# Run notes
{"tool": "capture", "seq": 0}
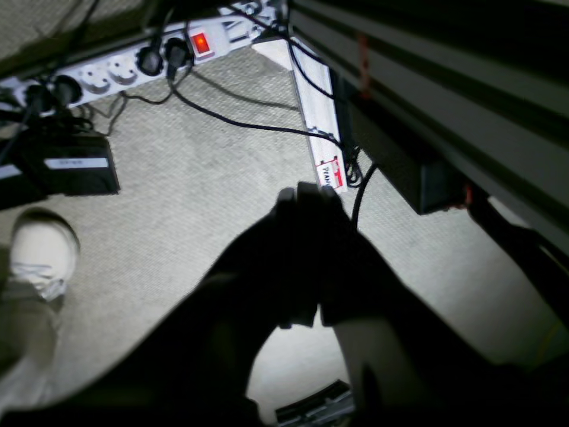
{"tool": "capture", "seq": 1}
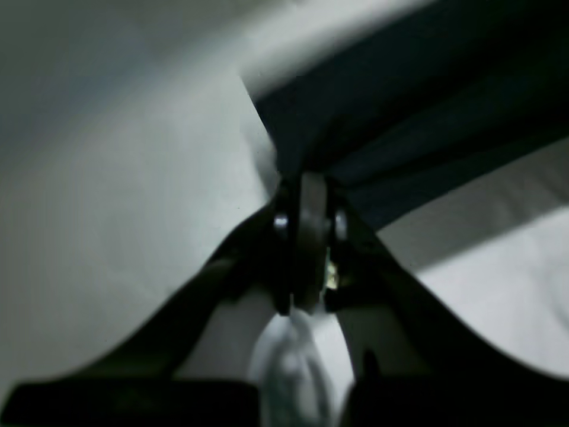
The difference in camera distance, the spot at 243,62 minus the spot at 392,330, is 16.7 cm.
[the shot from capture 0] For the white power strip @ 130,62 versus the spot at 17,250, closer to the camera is the white power strip @ 130,62.
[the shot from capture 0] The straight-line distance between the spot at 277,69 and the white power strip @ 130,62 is 27.4 cm.
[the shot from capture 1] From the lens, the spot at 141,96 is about 23.9 cm away.
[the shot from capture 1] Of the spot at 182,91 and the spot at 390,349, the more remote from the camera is the spot at 182,91.
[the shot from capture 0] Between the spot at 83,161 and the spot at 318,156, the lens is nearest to the spot at 83,161.
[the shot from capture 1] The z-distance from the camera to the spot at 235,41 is 22.9 cm.
